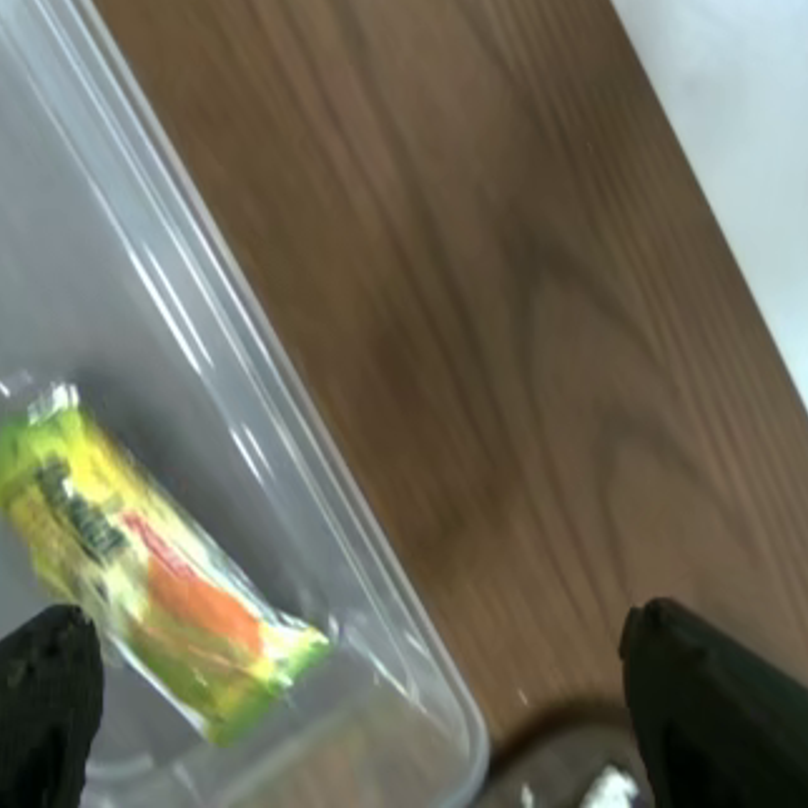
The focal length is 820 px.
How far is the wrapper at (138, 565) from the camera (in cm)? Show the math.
Physical size ≈ 13.4 cm
Opposite edges: (0, 428), (274, 700)
Size in pixels = √((274 - 0)² + (700 - 428)²) = 386 px
Distance from the camera = focal length · physical size / size in pixels = 820 · 13.4 / 386 = 28.5 cm
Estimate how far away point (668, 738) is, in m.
0.085
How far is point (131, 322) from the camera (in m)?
0.295
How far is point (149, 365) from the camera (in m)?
0.297
